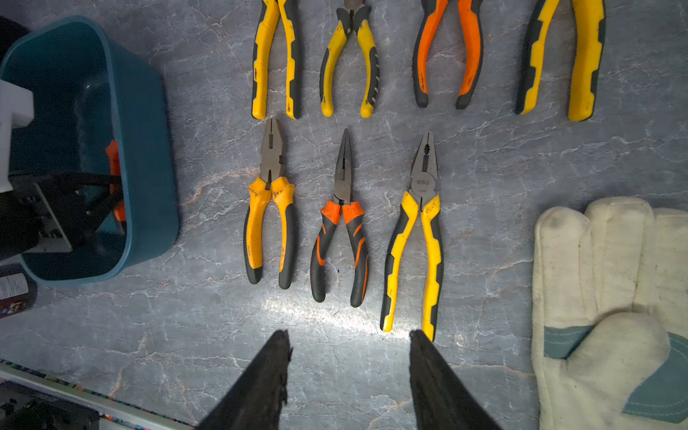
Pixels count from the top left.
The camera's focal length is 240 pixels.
(1) In the photo, is the orange pliers seen at x=474, y=41 right or left of the glove seen at x=610, y=260?
Solution: left
(2) Does the glove seen at x=610, y=260 appear to the left or to the right of the laid-out pliers seen at x=421, y=197 in the frame?
Solution: right
(3) For moving the laid-out pliers seen at x=421, y=197 to the orange pliers seen at x=474, y=41, state the direction in the image: up or down.
Solution: up
(4) The orange pliers seen at x=474, y=41 doesn't move. Which direction in the frame, up or down, does the glove seen at x=610, y=260 have to travel to reach it?
Solution: up
(5) Is a 3in forward movement of the gripper going to undershoot the laid-out pliers seen at x=421, y=197 with the fingertips? Answer yes or no.
Solution: yes
